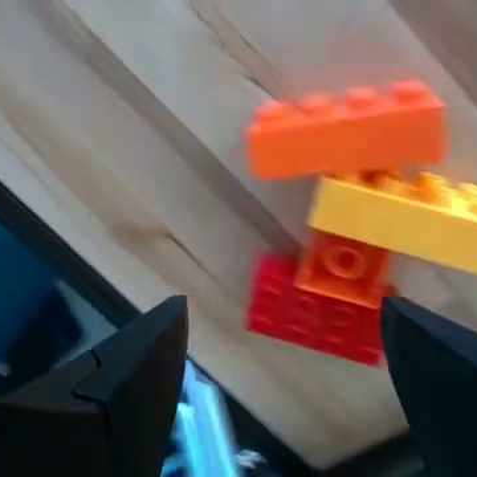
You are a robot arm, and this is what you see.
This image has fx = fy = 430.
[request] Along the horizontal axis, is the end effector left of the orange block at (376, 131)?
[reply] Yes
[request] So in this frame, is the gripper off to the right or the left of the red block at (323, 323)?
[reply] Left
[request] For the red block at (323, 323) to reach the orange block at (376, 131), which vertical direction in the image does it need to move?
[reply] Up
